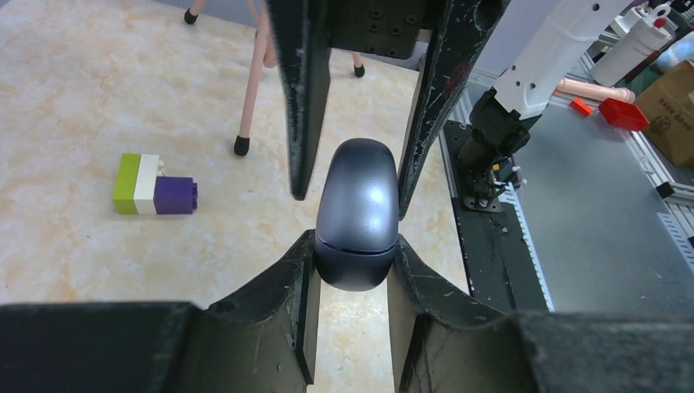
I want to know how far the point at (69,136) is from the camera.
Roughly 43.2 centimeters.
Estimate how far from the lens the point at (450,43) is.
Roughly 11.2 centimeters.
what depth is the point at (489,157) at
Roughly 56.2 centimeters.
